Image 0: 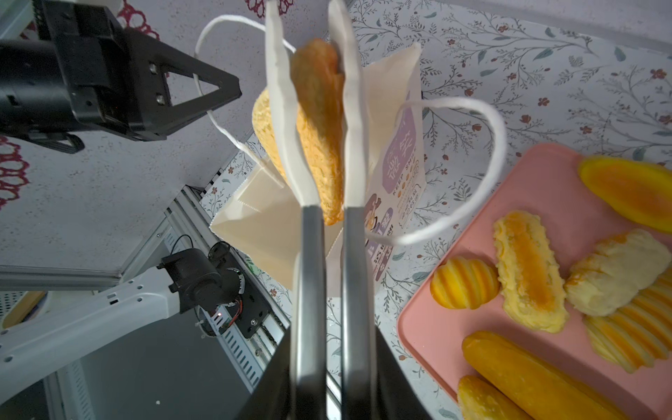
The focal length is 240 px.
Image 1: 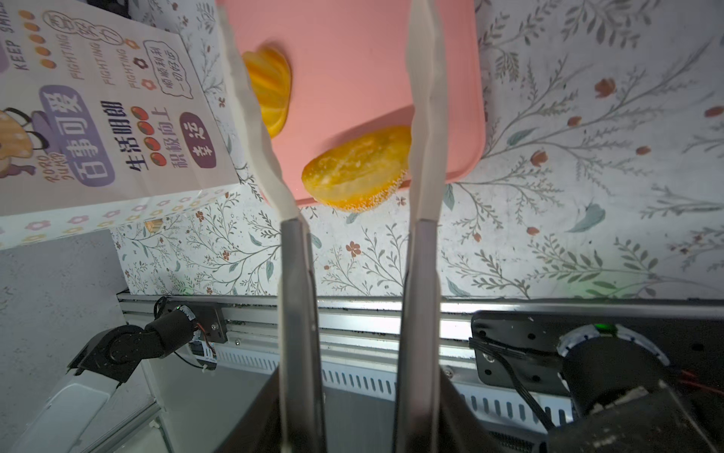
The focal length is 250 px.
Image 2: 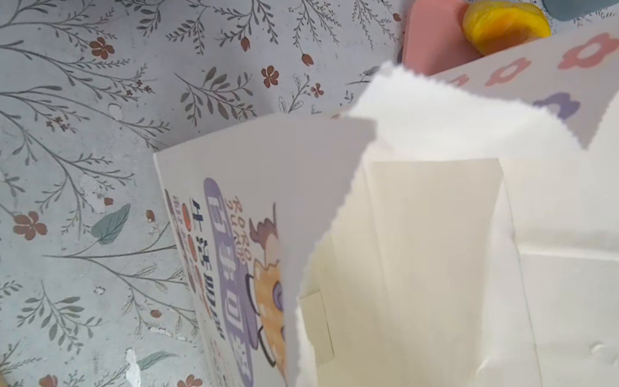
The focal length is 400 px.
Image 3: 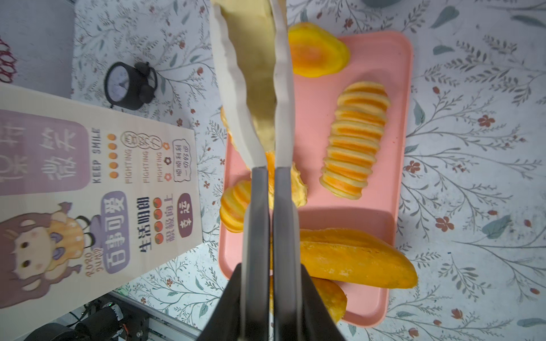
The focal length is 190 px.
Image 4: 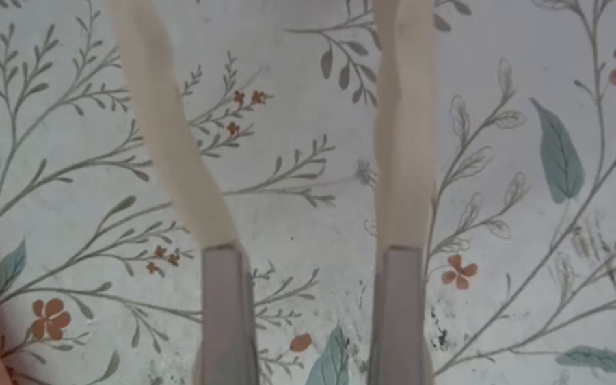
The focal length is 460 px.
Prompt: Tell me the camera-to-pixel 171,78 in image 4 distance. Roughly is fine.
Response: 17 cm

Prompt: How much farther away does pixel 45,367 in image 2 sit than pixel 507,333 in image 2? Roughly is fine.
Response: 10 cm

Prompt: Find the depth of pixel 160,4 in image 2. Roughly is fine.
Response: 31 cm

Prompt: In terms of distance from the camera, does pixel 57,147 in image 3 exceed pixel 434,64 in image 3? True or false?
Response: false

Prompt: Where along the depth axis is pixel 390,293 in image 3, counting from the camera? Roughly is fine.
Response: 26 cm

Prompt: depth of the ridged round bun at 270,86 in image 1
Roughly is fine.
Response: 27 cm

